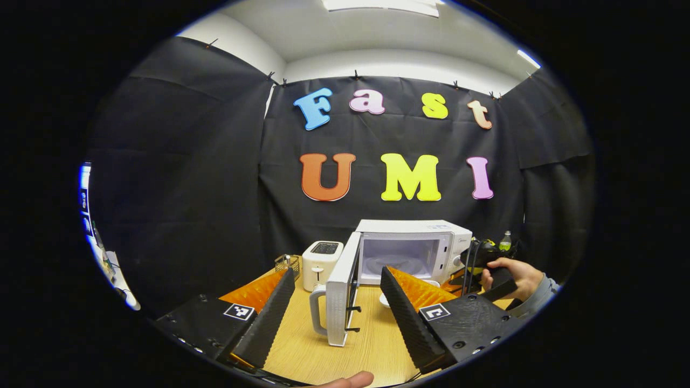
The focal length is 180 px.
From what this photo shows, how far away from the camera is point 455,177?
0.802 m

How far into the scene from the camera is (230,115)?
0.667 m

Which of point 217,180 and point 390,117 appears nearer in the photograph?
point 217,180

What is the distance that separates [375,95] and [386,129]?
0.305 m

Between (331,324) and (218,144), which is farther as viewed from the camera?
(218,144)

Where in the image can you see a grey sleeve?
(542, 297)

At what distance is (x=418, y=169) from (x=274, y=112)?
96.1 cm

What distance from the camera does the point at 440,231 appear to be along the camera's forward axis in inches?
18.50

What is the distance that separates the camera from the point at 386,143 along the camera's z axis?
893mm

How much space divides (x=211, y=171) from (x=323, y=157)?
1.946 ft

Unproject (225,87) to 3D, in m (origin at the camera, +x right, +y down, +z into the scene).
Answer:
(-0.626, -0.664, 0.571)

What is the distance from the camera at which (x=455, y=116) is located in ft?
2.709

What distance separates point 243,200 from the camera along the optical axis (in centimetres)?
80.1

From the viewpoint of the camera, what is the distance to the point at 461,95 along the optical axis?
2.680 ft

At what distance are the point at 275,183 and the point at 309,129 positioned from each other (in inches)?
16.11

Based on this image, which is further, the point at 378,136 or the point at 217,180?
the point at 378,136

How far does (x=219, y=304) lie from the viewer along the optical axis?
5.8 cm

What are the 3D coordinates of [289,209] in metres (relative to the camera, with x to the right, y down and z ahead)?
(-0.288, 0.075, 0.900)
